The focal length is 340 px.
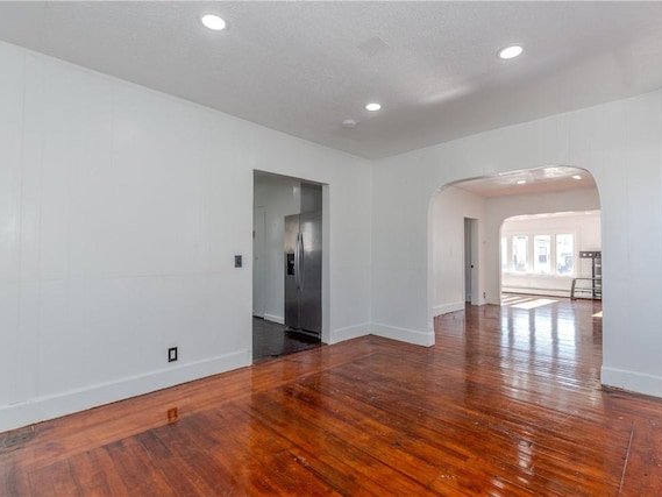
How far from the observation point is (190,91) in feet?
10.7

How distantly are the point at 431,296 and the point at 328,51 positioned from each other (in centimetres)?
351

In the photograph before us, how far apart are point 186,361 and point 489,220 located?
8078mm

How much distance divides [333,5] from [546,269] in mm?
11588

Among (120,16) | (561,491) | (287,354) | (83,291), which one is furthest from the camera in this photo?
(287,354)

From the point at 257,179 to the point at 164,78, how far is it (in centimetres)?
335

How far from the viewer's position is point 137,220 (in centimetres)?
315

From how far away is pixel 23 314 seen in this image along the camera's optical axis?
2.58 m

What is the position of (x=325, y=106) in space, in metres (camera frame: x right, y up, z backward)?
(-0.06, 1.47, -3.54)

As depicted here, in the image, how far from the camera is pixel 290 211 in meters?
6.01

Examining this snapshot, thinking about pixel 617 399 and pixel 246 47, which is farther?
pixel 617 399

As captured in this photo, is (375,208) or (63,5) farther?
(375,208)

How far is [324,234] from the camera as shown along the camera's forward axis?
5.03 meters

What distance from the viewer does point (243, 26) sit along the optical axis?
2.28m

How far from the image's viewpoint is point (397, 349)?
183 inches

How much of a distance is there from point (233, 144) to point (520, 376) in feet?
13.2

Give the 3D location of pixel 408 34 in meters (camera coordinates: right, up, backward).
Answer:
(0.54, 1.49, -2.37)

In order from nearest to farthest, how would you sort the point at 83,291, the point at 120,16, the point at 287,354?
the point at 120,16 → the point at 83,291 → the point at 287,354

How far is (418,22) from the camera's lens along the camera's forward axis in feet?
7.35

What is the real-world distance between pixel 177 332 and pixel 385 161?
12.6 ft

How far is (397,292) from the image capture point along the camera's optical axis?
5237 millimetres

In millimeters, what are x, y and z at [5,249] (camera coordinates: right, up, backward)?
(-2391, -8, -2515)

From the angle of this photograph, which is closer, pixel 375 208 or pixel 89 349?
pixel 89 349
